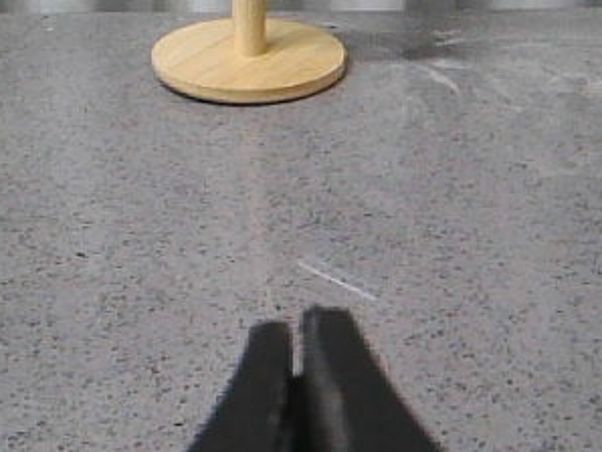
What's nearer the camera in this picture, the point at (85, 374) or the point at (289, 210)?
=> the point at (85, 374)
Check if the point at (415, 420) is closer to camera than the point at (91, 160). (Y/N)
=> Y
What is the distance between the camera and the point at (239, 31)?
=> 626 mm
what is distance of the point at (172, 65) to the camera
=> 617 mm
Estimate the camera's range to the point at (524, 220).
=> 468 mm
